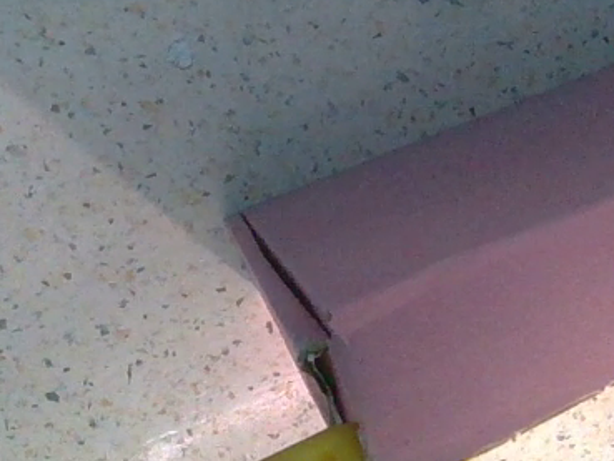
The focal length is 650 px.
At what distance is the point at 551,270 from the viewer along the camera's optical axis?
0.300 ft

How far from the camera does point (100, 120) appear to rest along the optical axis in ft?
0.66

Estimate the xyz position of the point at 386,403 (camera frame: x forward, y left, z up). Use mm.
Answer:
(82, -10, -22)

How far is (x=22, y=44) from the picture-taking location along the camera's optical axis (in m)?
0.19

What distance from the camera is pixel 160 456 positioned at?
22.8cm

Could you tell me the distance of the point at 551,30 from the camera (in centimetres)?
22.6

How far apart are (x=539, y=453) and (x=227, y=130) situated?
185 millimetres

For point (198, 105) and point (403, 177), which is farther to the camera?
point (198, 105)

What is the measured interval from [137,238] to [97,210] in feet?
0.05

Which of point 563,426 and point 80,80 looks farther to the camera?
point 563,426

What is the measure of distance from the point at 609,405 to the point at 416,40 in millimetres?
175

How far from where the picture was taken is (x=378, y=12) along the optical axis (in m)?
0.21

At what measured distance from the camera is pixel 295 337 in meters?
0.10

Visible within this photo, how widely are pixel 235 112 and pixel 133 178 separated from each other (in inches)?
1.49

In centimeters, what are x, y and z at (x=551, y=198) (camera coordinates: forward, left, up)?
(10.8, -4.2, 0.5)

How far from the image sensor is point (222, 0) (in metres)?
0.20

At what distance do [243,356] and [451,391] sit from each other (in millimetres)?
151

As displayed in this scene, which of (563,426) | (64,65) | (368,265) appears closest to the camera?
(368,265)

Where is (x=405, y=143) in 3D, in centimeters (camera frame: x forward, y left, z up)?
(22.3, -3.4, 3.0)

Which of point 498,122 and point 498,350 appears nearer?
point 498,350

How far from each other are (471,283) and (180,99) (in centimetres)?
13.8

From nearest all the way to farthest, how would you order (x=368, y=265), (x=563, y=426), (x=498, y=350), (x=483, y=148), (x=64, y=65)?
(x=498, y=350) → (x=368, y=265) → (x=483, y=148) → (x=64, y=65) → (x=563, y=426)

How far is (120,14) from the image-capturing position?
0.20m
